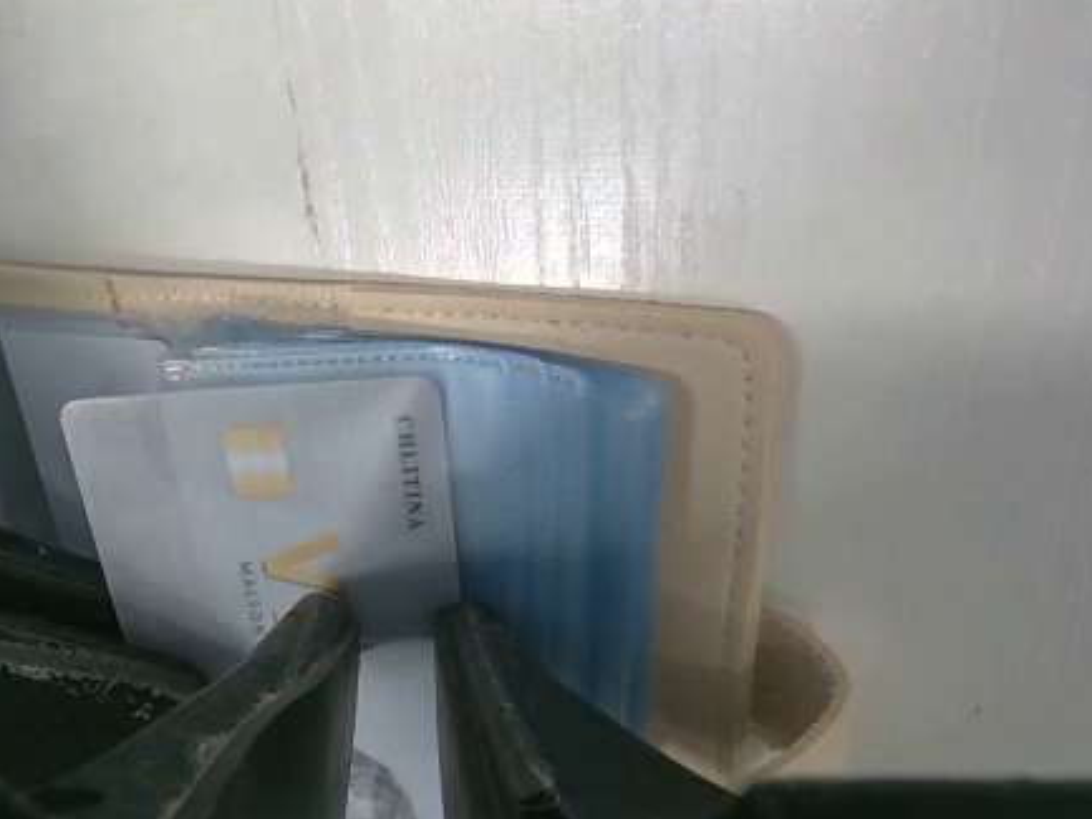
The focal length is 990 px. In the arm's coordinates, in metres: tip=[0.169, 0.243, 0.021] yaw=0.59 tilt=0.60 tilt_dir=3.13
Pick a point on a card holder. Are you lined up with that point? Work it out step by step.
Card holder: pixel (747, 689)
Where the gripper would land, going straight down: (395, 617)
Error right in the image: about 0.050 m
Error up in the image: about 0.004 m
Image right, in the arm's axes = (cos(yaw), sin(yaw)) = (cos(0.59), sin(0.59)) = (0.831, 0.556)
Image up, in the arm's axes = (-sin(yaw), cos(yaw)) = (-0.556, 0.831)
Move = error right * image right + error up * image up = 0.050 * (0.831, 0.556) + 0.004 * (-0.556, 0.831) = (0.039, 0.031) m
New position = tip + move = (0.169, 0.243) + (0.039, 0.031) = (0.208, 0.274) m
Length of the move = sqrt(0.039^2 + 0.031^2) = 0.050 m
Lined up (within 0.02 m)? 0.050 >= 0.02, so no
